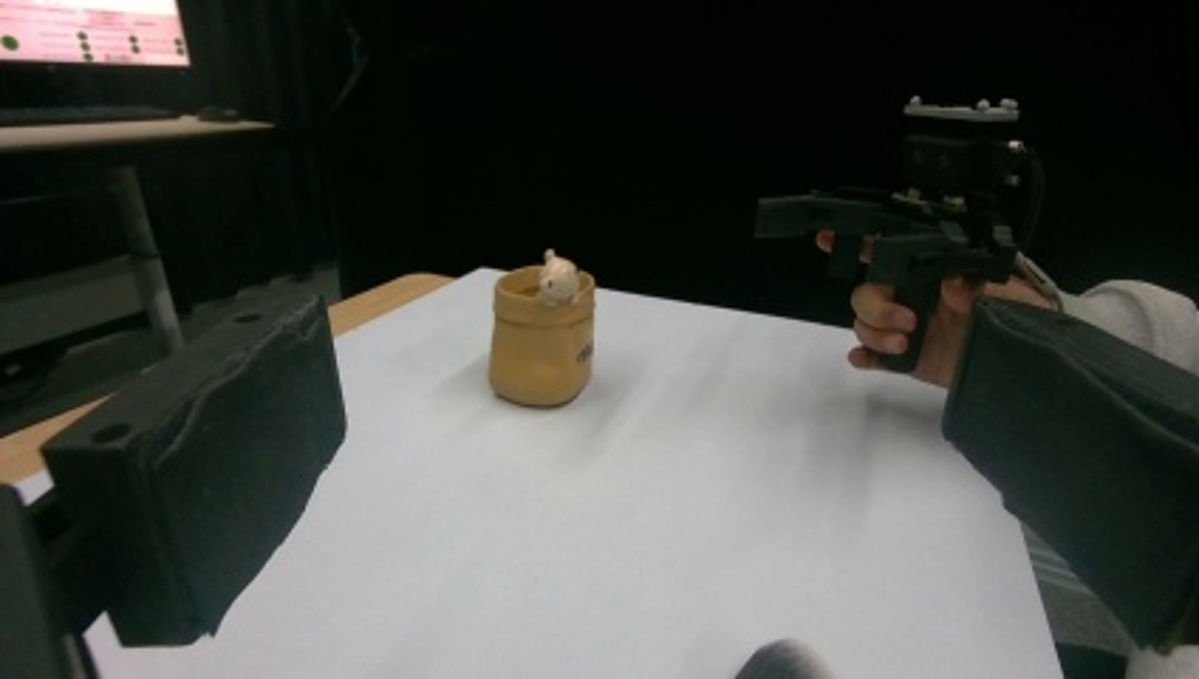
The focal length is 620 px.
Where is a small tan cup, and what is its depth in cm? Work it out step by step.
Pixel: (544, 335)
Edge pixels: (492, 333), (591, 341)
Apparent span = sqrt((591 - 492)**2 + (341 - 333)**2) = 99 px
Real span ~ 6.7 cm
Distance = focal length * real span / apparent span = 620 * 6.7 / 99 = 42.0 cm
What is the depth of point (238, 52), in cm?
215.5
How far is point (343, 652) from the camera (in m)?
0.245
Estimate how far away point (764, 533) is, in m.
0.318
